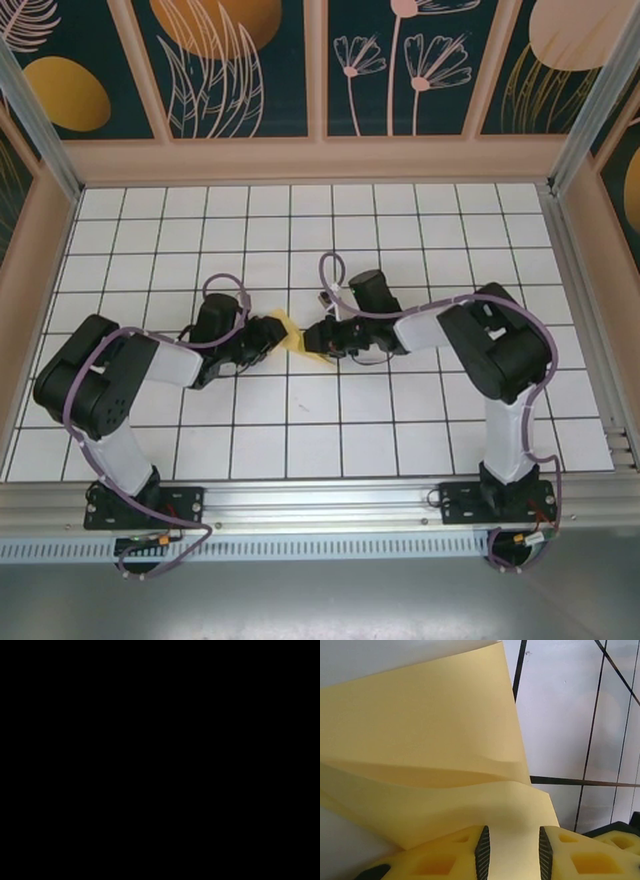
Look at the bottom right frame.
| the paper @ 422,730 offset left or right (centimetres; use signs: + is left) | 3 |
